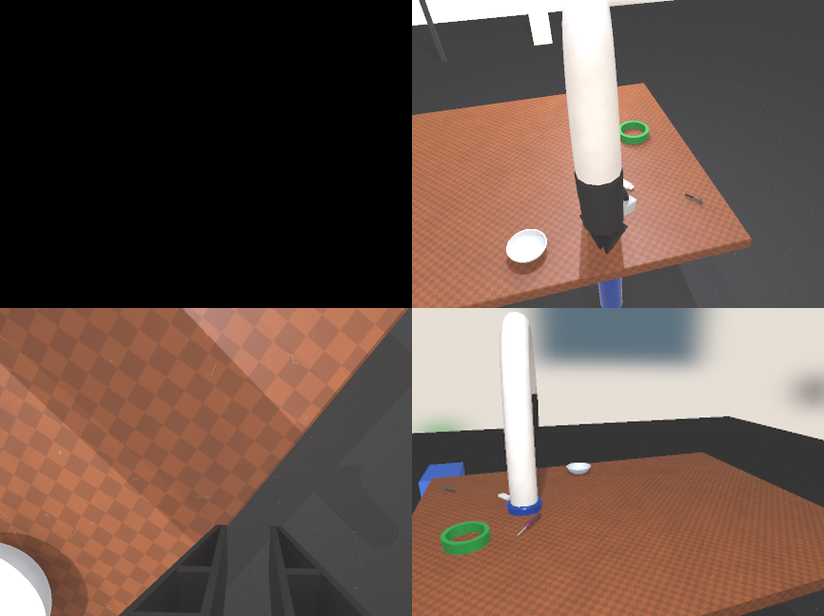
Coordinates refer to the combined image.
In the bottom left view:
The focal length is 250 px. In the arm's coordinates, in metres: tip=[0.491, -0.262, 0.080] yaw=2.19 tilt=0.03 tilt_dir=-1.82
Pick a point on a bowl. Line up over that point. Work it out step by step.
Bowl: at (3, 600)
Spot straight below the gripper: (251, 471)
Gap right in the image ≈ -0.163 m
Gap up in the image ≈ -0.095 m
Image right, in the arm's axes = (cos(yaw), sin(yaw)) = (cos(2.19), sin(2.19)) = (-0.580, 0.814)
Image up, in the arm's axes = (-sin(yaw), cos(yaw)) = (-0.814, -0.580)
Move = gap right × image right + gap up × image up = -0.163 × (-0.580, 0.814) + (-0.095) × (-0.814, -0.580) = (0.172, -0.078) m
New position = tip + move = (0.491, -0.262) + (0.172, -0.078) = (0.663, -0.340) m
Length of the move = √(0.172² + (-0.078)²) = 0.189 m
Already lined up (within 0.02 m)? 0.189 ≥ 0.02, so no
